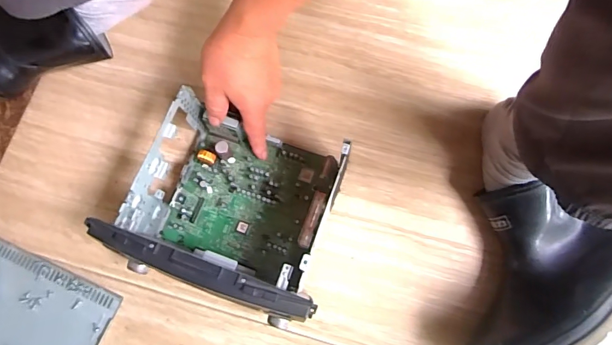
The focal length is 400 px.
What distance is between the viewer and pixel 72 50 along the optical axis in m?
0.50

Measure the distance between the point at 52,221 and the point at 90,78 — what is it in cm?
18.8

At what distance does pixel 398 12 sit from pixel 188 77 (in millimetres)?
292

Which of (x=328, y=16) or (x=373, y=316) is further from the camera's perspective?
(x=328, y=16)

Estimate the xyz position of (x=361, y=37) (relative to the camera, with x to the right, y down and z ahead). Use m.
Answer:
(0.074, -0.178, 0.530)

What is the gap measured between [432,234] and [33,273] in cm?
46.7

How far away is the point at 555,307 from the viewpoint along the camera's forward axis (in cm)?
38.3

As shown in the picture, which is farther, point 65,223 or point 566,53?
point 65,223

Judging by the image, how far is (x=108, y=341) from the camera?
1.501ft

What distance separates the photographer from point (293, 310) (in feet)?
1.12

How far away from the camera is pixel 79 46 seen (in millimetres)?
497

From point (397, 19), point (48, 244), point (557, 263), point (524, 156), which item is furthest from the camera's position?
point (397, 19)

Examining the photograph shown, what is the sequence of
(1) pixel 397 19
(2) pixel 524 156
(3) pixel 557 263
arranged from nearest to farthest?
(2) pixel 524 156 → (3) pixel 557 263 → (1) pixel 397 19

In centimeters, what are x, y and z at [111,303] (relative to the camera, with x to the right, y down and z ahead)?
(-22.1, 14.9, 46.6)

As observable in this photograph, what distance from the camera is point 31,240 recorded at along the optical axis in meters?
0.49

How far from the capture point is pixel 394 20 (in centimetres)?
53.5

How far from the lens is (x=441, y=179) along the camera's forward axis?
18.89 inches

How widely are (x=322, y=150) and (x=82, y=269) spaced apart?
313mm

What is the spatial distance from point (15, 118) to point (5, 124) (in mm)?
15

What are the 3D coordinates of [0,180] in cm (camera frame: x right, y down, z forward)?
(-37.7, 1.0, 50.8)

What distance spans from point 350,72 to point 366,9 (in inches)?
3.68

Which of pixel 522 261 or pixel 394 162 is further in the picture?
pixel 394 162

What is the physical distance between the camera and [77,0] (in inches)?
18.30
